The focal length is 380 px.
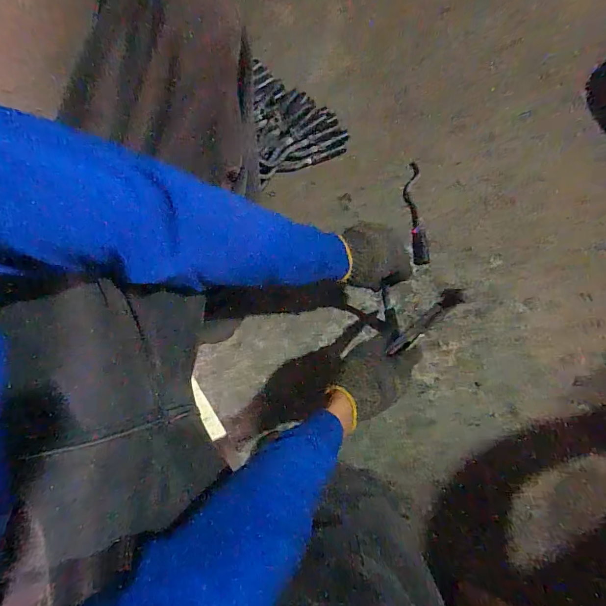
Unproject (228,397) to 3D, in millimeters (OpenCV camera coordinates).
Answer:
(-134, 171, 686)

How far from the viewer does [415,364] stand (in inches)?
27.38

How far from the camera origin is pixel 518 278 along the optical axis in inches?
28.79

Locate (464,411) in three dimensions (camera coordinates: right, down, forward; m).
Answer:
(0.288, 0.192, 0.675)

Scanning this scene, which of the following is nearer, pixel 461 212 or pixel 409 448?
pixel 409 448

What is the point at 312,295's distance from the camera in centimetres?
72.4

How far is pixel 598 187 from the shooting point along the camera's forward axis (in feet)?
2.45

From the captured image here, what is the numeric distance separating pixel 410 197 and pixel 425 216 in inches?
1.96

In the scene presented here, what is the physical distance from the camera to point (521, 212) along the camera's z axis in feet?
2.49

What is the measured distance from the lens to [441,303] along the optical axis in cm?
71.3

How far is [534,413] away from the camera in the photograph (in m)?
0.67

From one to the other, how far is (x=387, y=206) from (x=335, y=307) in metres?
0.24

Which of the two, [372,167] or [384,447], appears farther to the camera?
[372,167]

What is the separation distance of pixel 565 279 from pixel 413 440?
43.0 cm

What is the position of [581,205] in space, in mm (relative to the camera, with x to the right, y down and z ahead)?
(549, -192, 747)

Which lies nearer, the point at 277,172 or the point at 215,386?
the point at 215,386

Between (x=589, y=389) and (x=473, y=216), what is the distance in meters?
0.38

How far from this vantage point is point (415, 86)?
79.3cm

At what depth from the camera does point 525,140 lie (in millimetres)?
770

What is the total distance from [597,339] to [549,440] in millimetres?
211

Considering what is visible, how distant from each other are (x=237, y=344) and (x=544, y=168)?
0.70 m
